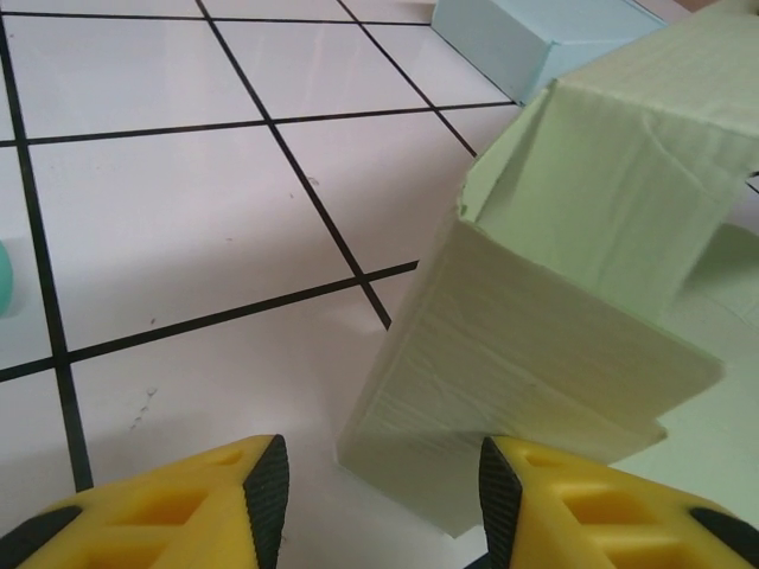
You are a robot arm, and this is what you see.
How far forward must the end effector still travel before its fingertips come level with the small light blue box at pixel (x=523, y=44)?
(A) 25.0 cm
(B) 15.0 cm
A
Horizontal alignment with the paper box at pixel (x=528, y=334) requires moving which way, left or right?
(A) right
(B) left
A
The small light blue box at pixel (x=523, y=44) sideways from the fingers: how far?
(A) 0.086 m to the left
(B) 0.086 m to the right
B
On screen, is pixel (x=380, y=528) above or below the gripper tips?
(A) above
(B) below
B
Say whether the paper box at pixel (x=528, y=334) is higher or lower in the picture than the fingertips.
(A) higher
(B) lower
A
